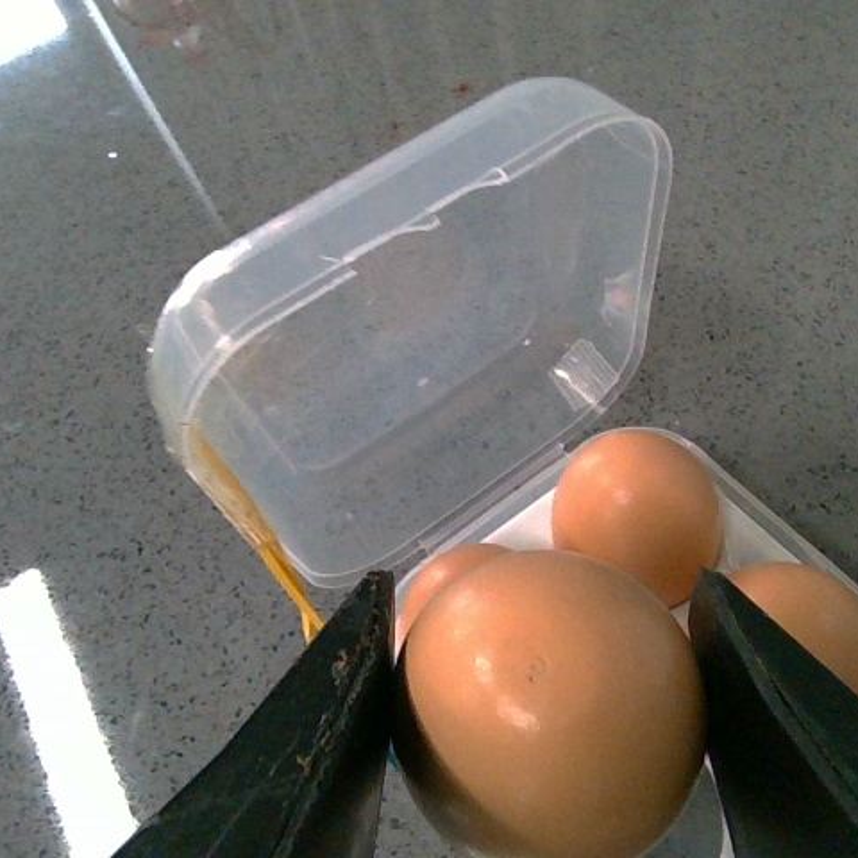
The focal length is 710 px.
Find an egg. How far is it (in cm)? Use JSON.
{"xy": [549, 710], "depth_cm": 7.7}
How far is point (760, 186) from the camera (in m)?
0.296
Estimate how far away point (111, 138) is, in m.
0.434
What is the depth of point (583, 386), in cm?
19.7
